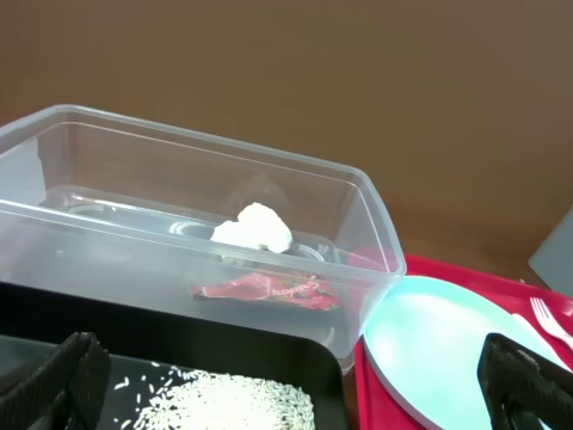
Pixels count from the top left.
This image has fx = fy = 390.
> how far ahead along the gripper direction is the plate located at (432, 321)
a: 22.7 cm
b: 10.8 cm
a
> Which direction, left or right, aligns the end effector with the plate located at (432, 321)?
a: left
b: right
b
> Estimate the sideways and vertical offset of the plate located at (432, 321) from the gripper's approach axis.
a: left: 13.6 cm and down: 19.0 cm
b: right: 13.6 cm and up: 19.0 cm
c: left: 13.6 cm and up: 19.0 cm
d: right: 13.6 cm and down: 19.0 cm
d
